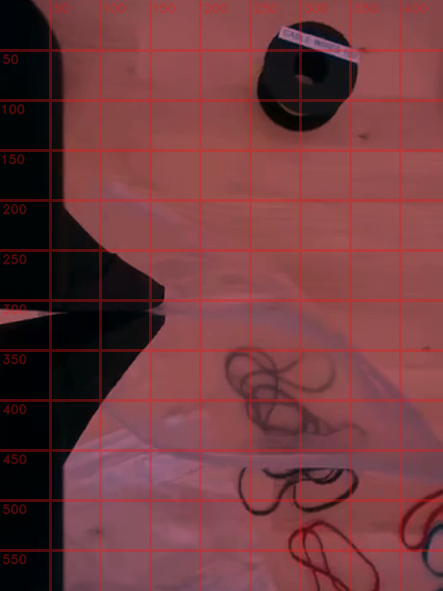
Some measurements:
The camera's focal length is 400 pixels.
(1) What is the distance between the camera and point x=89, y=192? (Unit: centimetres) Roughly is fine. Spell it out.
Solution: Thirty centimetres.
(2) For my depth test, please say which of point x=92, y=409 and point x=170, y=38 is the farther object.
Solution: Point x=170, y=38.
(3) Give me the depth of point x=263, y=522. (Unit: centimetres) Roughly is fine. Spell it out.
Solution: Thirty-one centimetres.
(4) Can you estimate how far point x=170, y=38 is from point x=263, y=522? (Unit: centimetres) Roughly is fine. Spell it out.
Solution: Thirty-eight centimetres.
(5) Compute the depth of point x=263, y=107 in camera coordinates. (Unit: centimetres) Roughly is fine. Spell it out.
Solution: Thirty centimetres.
